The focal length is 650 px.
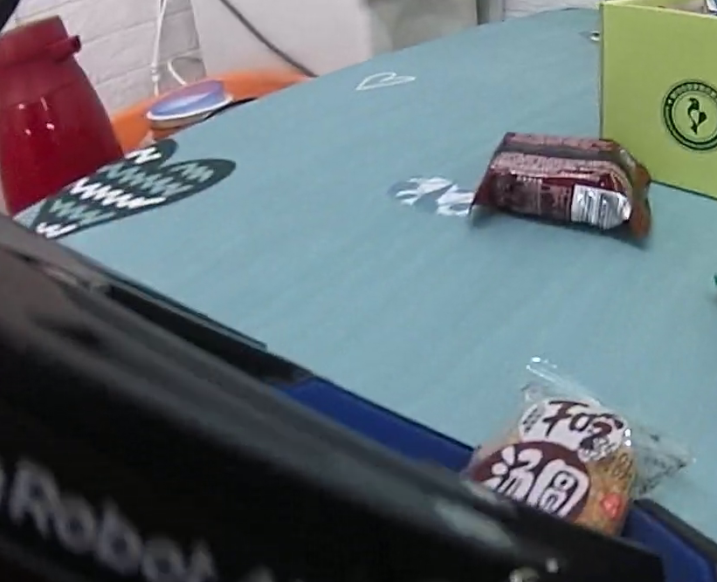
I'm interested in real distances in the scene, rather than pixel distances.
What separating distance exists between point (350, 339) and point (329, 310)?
2.2 cm

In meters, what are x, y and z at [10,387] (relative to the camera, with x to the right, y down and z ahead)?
(-0.023, 0.006, 0.038)

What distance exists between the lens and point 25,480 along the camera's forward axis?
0.124 feet

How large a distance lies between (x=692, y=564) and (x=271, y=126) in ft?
1.348

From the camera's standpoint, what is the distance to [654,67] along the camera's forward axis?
26.7 cm

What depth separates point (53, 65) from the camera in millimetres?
532

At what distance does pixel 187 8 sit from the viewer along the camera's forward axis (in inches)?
39.81

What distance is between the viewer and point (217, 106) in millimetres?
775

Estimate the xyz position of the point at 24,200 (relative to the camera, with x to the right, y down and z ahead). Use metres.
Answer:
(-0.320, -0.091, 0.559)

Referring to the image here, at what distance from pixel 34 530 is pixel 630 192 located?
260mm

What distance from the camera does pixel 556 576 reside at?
0.078 m

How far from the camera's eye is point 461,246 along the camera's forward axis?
0.270 metres

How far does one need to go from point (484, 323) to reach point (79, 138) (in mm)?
484

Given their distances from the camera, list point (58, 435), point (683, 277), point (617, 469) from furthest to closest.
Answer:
point (683, 277) > point (617, 469) > point (58, 435)

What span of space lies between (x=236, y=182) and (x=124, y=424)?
344mm

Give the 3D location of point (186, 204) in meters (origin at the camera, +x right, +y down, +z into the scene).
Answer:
(-0.098, -0.050, 0.358)

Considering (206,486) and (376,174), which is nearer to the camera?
(206,486)

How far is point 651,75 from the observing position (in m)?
0.271

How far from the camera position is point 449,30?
2.687 ft

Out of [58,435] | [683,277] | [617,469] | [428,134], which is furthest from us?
[428,134]

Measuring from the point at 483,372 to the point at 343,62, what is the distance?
65.5 centimetres
